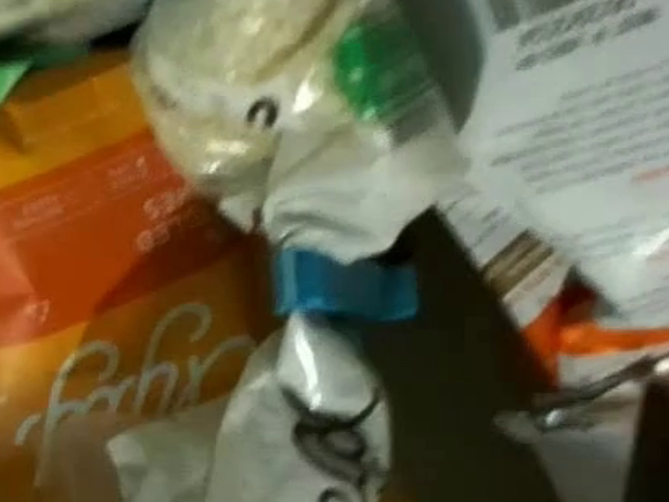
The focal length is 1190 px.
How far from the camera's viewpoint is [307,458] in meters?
0.255

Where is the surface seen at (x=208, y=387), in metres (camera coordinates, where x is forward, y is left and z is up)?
(0.266, 0.028, -0.030)

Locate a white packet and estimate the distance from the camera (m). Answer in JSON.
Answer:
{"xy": [660, 80], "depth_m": 0.270}

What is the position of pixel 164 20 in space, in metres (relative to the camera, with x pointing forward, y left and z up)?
(0.227, 0.032, 0.044)

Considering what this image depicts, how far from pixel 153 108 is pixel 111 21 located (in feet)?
0.063

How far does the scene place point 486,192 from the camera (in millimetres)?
292

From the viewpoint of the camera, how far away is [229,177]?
24.3 centimetres

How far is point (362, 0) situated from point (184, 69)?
35 mm

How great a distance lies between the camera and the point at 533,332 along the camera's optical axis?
0.334 meters

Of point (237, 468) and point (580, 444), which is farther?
point (580, 444)

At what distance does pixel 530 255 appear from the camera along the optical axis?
331 millimetres

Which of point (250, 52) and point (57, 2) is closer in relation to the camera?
point (57, 2)

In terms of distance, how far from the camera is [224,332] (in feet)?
0.870

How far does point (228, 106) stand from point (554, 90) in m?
0.079

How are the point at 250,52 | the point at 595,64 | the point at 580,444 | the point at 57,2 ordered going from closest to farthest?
the point at 57,2, the point at 250,52, the point at 595,64, the point at 580,444

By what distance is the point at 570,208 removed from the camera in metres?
0.287

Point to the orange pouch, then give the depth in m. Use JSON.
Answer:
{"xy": [91, 260], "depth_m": 0.250}

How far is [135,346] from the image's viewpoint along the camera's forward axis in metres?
0.256

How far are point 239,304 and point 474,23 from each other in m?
0.079
